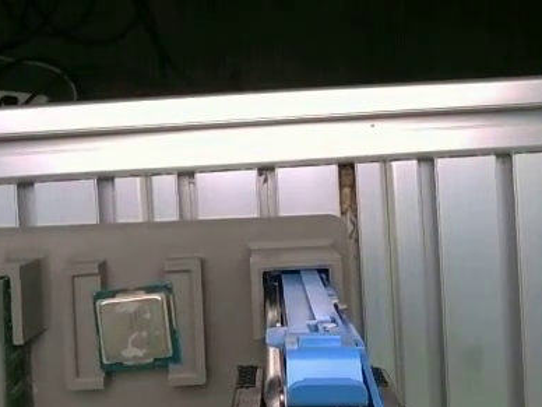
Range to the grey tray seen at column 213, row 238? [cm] 26.7 cm
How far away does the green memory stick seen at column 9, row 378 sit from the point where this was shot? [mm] 243 mm
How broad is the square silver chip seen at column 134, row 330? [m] 0.036 m
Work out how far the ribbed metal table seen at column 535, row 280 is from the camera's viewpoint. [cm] 27.9 cm
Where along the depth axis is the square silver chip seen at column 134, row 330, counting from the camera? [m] 0.253 m
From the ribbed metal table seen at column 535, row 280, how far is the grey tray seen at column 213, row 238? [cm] 16.4 cm
